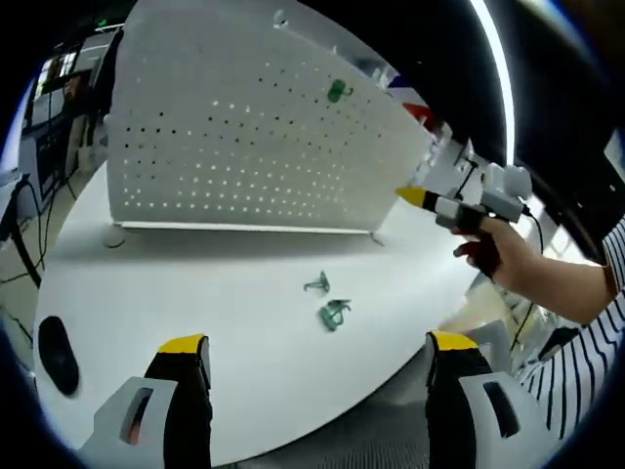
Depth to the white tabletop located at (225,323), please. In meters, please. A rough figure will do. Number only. 0.24
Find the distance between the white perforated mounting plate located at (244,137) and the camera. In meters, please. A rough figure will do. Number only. 0.29
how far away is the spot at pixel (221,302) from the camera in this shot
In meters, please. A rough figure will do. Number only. 0.27
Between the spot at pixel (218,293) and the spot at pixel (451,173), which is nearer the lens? spot at pixel (218,293)
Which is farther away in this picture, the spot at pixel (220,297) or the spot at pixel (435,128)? spot at pixel (435,128)
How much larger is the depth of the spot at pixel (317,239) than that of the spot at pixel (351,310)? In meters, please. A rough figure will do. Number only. 0.14
